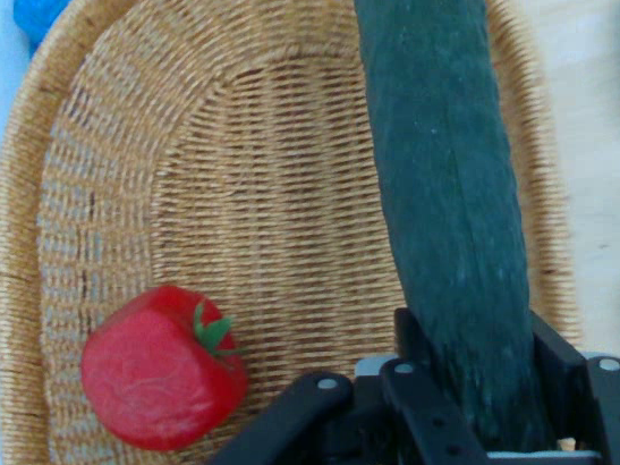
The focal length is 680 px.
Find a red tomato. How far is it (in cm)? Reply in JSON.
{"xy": [162, 369], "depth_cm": 30.6}
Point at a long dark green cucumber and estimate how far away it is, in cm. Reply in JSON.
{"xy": [449, 200], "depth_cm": 15.9}
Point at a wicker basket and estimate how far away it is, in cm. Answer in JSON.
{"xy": [65, 166], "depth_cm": 36.8}
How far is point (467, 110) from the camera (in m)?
0.164
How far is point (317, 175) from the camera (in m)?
0.368
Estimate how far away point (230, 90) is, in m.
0.385
